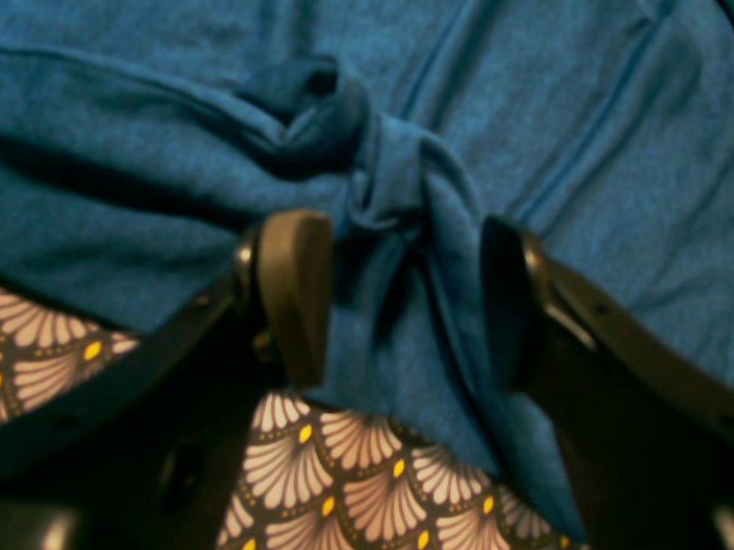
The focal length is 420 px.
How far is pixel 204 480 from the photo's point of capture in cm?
7.6

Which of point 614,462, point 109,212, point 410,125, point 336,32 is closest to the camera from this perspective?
point 614,462

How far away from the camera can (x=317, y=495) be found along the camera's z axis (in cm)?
15.3

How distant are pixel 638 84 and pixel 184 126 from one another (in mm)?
209

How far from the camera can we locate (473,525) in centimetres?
15.9

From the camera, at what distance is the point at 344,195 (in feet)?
0.45

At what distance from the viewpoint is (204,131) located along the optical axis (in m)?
0.14

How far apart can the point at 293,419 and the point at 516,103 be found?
0.17 meters

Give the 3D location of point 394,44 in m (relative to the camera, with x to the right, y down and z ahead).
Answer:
(0.013, -0.103, 0.188)

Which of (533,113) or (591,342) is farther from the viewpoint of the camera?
(533,113)

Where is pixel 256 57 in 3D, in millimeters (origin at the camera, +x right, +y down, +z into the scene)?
(-44, -88, 175)

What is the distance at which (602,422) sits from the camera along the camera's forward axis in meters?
0.07

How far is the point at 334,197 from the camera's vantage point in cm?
14.0

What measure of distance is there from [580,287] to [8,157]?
0.18 meters

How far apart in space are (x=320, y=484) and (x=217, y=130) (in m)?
0.13

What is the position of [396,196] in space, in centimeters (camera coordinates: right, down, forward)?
(1.0, -2.4, 13.1)

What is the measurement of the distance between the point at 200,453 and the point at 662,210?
21.6cm

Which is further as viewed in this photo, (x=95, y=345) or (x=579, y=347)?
(x=95, y=345)

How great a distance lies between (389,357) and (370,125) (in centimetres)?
8.2

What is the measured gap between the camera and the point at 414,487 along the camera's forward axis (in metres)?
0.16

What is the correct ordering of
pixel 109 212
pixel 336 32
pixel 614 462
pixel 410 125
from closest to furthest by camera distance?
pixel 614 462, pixel 410 125, pixel 109 212, pixel 336 32

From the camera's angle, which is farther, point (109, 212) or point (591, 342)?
point (109, 212)

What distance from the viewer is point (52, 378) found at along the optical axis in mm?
147
